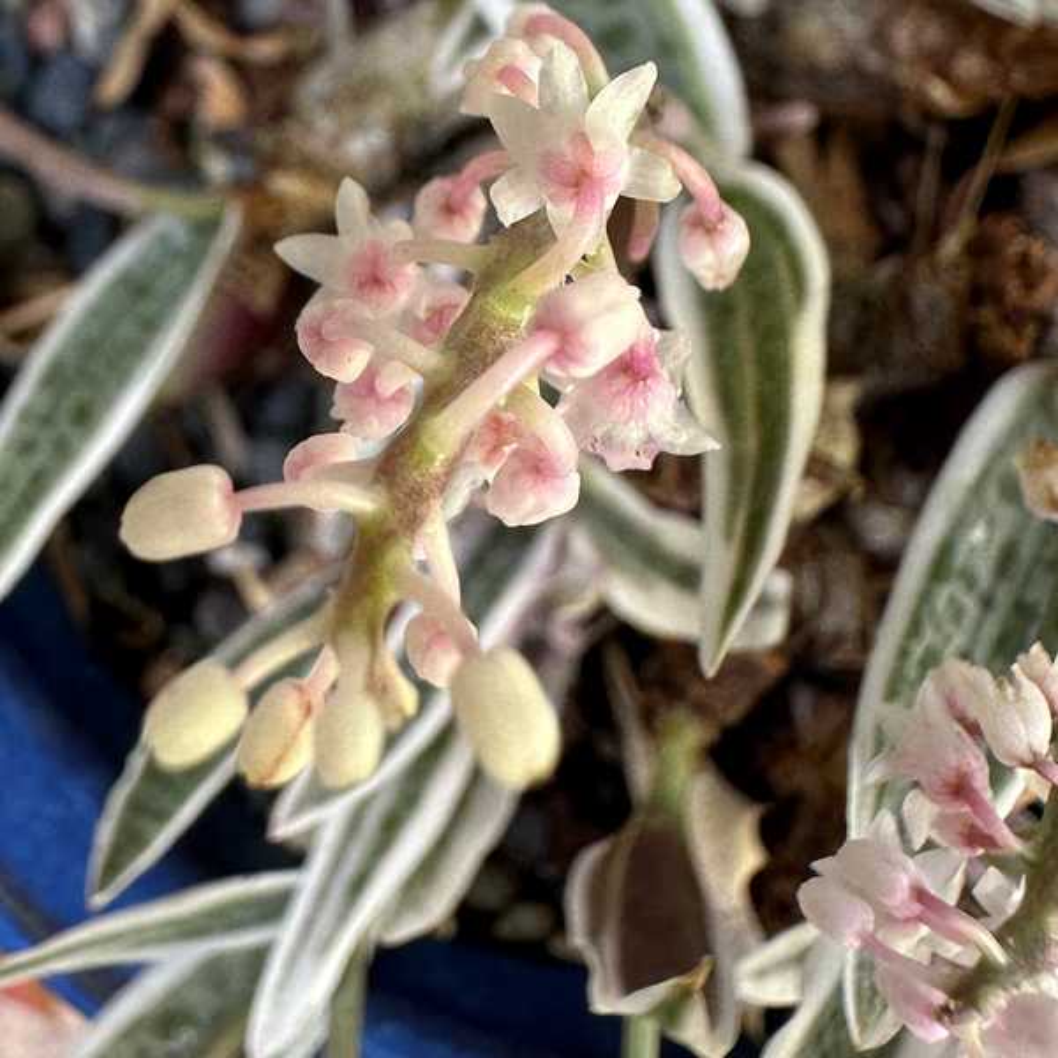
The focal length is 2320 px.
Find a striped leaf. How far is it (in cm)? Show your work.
Pixel: (752, 392)
Opposite edges: (713, 670), (766, 170)
Size in the image = √((766 − 713)² + (670 − 170)²) = 503 px
Physical size ≈ 2.9 cm
Depth = focal length × physical size / size in the image = 2320 × 2.9 / 503 = 13.4 cm
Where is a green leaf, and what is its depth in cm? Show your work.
Pixel: (390, 826)
Opposite edges: (268, 1053), (554, 529)
Size in the image = √((554 − 268)² + (1053 − 529)²) = 597 px
Physical size ≈ 3.9 cm
Depth = focal length × physical size / size in the image = 2320 × 3.9 / 597 = 15.2 cm
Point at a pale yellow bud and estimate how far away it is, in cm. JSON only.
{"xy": [506, 718], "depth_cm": 8.9}
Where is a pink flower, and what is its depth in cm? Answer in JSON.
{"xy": [575, 145], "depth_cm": 9.9}
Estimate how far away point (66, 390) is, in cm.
16.2
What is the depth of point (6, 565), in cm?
15.0
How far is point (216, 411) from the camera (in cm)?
18.5
